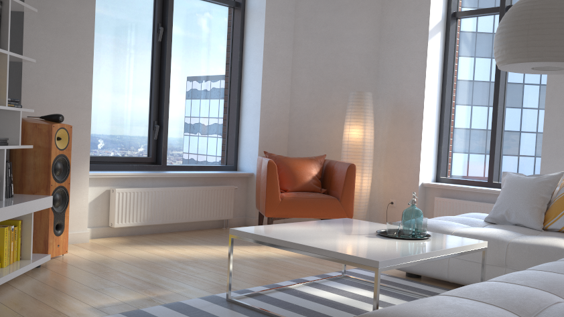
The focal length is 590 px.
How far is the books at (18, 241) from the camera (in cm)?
400.2
